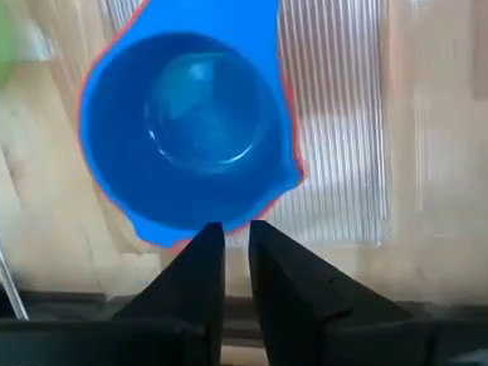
### left/right distance from the fingertips to the medium blue cup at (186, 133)
[inches]
Just about 0.6 inches to the left.

### From the fingertips, how far forward (along the gripper axis) is the medium blue cup? [inches]
I'd say 3.7 inches.

